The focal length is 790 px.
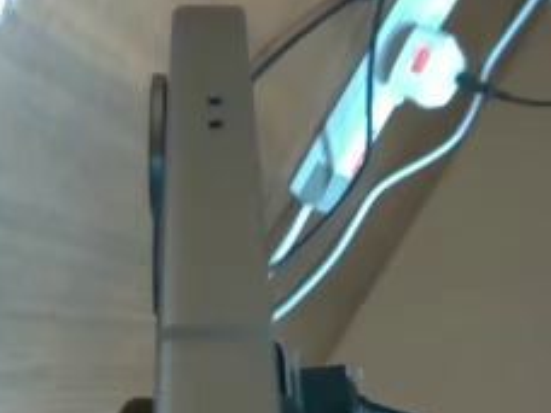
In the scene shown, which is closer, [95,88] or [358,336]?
[95,88]

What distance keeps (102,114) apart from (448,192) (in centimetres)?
66.6

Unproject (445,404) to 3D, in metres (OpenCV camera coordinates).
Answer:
(0.188, 0.221, 0.910)

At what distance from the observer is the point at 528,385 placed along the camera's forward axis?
88.6cm

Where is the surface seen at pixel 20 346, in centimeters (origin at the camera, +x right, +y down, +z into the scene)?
(-12.7, 6.9, 38.5)

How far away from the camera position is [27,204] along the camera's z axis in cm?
32.9

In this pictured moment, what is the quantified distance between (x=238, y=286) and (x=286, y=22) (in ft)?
1.21

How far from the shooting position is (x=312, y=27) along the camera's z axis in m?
0.45

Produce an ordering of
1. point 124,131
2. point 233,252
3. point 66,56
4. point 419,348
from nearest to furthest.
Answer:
point 233,252
point 66,56
point 124,131
point 419,348

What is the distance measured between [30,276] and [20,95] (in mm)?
103

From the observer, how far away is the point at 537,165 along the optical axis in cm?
92.1

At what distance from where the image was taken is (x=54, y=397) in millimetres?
442

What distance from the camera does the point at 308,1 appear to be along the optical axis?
0.44 m

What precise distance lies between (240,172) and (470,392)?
2.834 feet

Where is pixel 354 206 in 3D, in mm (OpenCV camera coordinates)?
(69, -1, 723)

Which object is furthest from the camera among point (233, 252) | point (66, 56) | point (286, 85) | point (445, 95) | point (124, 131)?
point (445, 95)

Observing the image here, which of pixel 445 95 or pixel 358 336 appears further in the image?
pixel 358 336

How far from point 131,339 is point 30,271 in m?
0.14

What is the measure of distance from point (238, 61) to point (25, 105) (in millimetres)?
209

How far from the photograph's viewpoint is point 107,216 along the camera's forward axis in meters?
0.39

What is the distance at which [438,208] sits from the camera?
945 mm

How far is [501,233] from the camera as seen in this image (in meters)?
0.92

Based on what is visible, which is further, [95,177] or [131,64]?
[95,177]
